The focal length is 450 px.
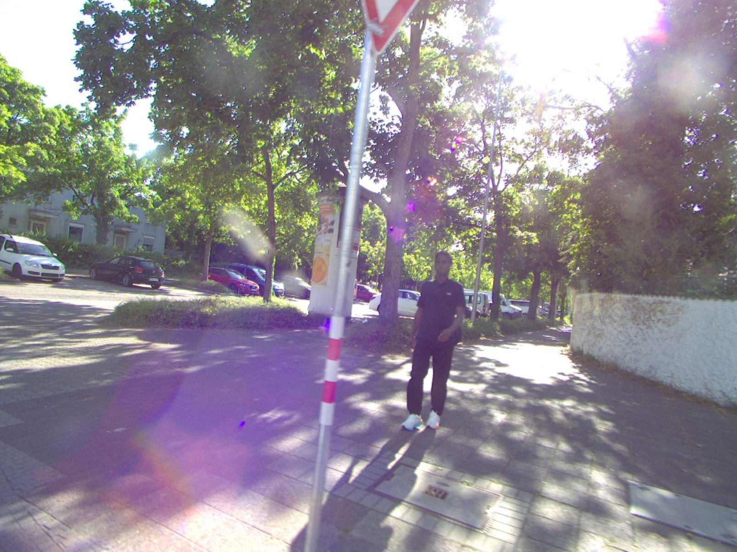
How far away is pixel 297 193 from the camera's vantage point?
15367mm

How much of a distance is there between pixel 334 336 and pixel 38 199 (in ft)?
95.2

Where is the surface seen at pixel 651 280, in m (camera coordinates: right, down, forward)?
(6.24, 0.10, 10.36)

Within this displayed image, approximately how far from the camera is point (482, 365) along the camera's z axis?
8433 millimetres

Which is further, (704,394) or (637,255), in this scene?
(637,255)

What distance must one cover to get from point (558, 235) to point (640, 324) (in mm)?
17128

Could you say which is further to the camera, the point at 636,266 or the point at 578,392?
the point at 636,266

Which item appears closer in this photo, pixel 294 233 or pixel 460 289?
pixel 460 289

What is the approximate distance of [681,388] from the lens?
7895 mm

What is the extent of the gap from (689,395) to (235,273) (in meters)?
25.0

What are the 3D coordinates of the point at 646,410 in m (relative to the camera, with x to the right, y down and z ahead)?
(3.82, 1.78, 6.41)

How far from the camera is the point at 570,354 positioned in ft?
39.9

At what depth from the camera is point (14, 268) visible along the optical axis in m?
17.1

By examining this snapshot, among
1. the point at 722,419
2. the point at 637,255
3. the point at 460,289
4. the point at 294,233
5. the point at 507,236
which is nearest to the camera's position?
the point at 460,289

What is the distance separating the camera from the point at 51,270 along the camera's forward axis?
17.3m

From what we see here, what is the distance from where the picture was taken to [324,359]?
7.52 meters

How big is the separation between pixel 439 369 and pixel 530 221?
24.6 m

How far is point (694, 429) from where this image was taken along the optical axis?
568cm

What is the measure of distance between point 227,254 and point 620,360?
43.1 meters

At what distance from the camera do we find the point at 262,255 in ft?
151

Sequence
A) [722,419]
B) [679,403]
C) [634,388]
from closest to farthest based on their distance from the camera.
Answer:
[722,419], [679,403], [634,388]

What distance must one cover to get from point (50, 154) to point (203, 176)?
1965cm

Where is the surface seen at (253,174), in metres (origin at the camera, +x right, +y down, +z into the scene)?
(-3.72, -3.15, 14.58)
